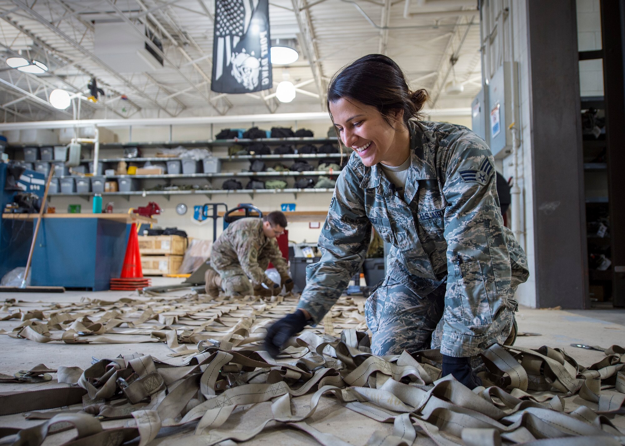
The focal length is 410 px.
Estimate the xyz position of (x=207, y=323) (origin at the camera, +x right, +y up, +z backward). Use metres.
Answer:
(-0.62, -0.60, -2.45)

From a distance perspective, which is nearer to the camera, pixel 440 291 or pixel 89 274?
pixel 440 291

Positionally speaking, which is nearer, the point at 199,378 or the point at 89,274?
the point at 199,378

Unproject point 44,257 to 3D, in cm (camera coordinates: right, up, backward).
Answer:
(-346, -45, -534)

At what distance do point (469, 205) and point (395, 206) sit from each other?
0.31m

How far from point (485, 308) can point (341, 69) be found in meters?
0.88

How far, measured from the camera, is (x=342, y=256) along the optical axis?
1473mm

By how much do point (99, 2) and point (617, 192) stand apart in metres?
8.84

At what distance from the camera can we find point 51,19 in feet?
27.0

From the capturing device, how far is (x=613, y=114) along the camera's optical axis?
3609mm

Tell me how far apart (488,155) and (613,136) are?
3.20 m

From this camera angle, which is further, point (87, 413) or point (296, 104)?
point (296, 104)

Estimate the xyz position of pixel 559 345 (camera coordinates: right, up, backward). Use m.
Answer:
(1.17, -0.58, -1.95)

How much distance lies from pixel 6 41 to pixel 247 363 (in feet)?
37.6

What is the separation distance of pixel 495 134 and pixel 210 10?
6.39 metres

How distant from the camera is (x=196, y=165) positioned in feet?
36.2

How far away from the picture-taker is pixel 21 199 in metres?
5.63

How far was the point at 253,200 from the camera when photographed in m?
11.5

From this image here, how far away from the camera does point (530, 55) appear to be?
363 cm

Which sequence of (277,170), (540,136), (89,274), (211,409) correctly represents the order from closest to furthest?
(211,409), (540,136), (89,274), (277,170)

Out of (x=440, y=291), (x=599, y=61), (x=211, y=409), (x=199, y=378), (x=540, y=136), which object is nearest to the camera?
(x=211, y=409)

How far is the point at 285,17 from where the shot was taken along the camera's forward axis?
845 cm

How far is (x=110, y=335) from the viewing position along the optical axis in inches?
84.5
